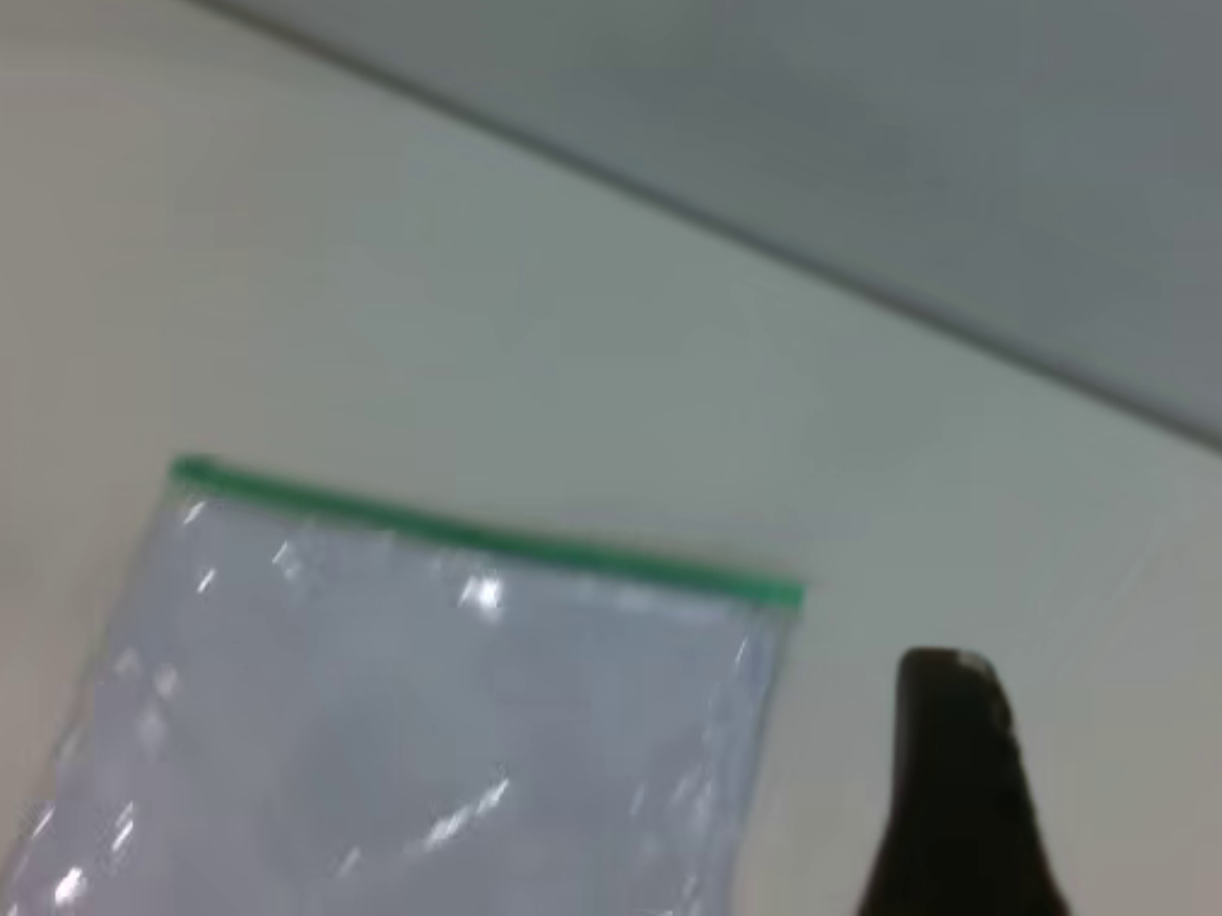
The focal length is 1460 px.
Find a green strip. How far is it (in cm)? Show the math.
Pixel: (198, 471)
Opposite edges: (170, 468), (802, 600)
Apparent span = sqrt((802 - 170)**2 + (600 - 468)**2) = 646 px
Actual span ~ 32.0 cm
Depth = focal length * actual span / apparent span = 1460 * 32.0 / 646 = 72.3 cm
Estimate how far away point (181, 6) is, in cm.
86.2
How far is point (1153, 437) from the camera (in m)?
0.738
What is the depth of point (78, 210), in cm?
80.0
